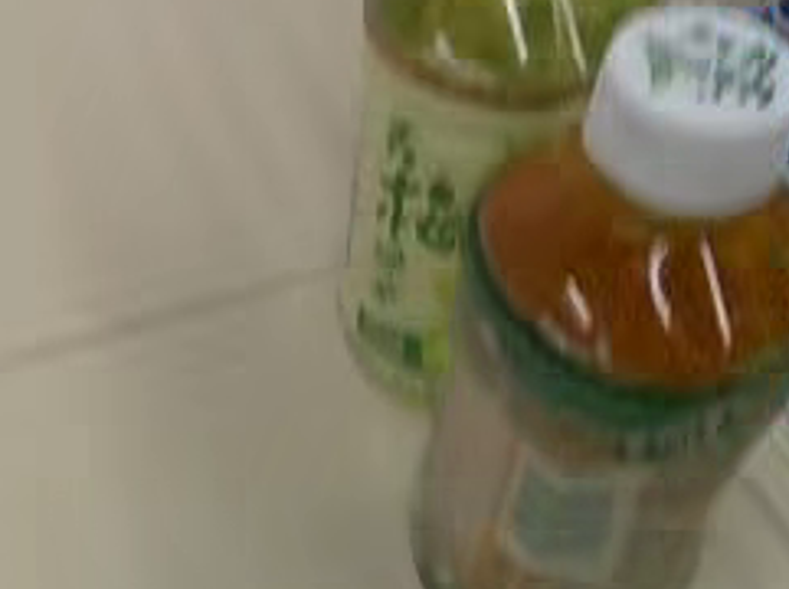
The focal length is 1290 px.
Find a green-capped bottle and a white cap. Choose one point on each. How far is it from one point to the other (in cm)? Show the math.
Green-capped bottle: at (495, 1), depth ≈ 24.7 cm
White cap: at (698, 86), depth ≈ 18.6 cm
Difference across the image ≈ 2.9 cm
Depth difference = 24.7 - 18.6 = 6.1 cm
Distance = √(difference across the image² + depth difference²) = √(2.9² + 6.1²) = 6.8 cm
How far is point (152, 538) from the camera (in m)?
0.304
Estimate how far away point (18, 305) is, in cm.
35.4
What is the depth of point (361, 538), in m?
0.303
